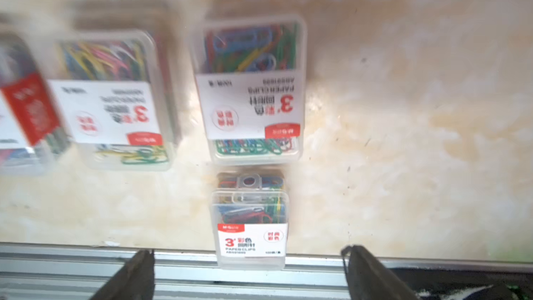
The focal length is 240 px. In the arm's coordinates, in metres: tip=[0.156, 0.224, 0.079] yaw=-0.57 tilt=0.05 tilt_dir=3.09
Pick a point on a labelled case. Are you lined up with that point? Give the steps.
Labelled case: pixel (249, 200)
Going straight down, the gripper lands at: (254, 157)
Offset right in the picture ≈ -0.002 m
Offset up in the picture ≈ -0.020 m
Picture right, in the arm's axes = (cos(yaw), sin(yaw)) = (cos(-0.57), sin(-0.57)) = (0.842, -0.540)
Picture up, in the arm's axes = (-sin(yaw), cos(yaw)) = (0.540, 0.842)
Move = offset right * picture right + offset up * picture up = -0.002 * (0.842, -0.540) + (-0.020) * (0.540, 0.842) = (-0.012, -0.016) m
Goal = tip + move = (0.156, 0.224) + (-0.012, -0.016) = (0.144, 0.208) m
Distance to move = sqrt((-0.012)^2 + (-0.016)^2) = 0.02000 m
Lined up (within 0.02 m)? 0.02000 >= 0.02, so no
